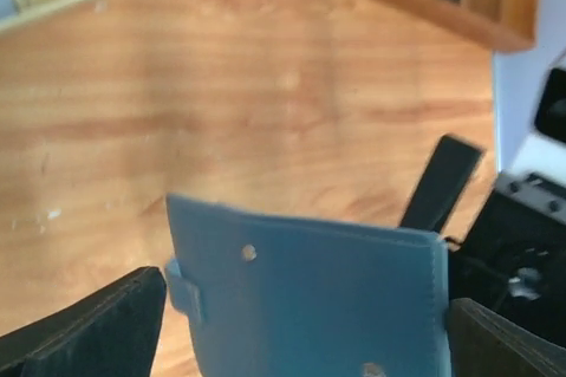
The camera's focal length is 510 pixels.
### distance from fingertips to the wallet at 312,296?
Looks like 0.036 m.

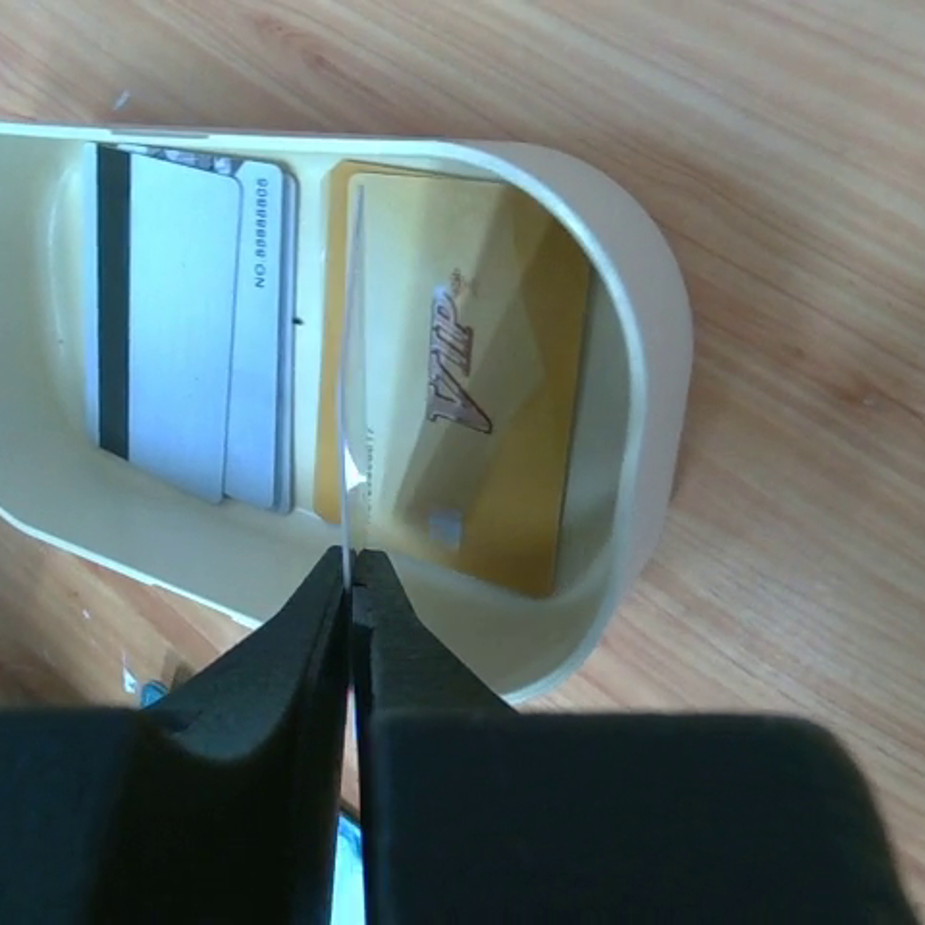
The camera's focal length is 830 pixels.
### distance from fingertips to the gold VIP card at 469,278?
Looks like 0.061 m.

